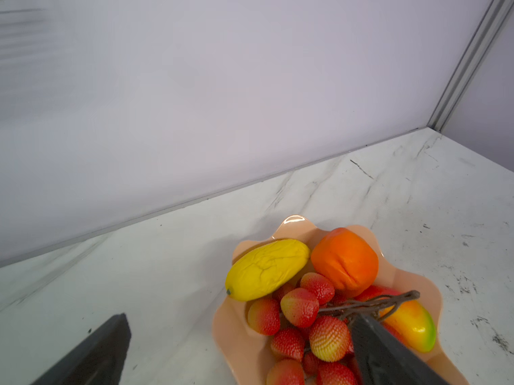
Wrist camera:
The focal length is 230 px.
How far do the fingertips need to slide left or right to match up with the fruit bowl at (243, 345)? Answer: Right: 0.2 cm.
Work out how far the fruit bowl is from the camera's viewpoint. Answer: 25.4 cm.
In the wrist cam view, is the fruit bowl up or down from where the gripper points, and by how much? Answer: Down: 16.2 cm.
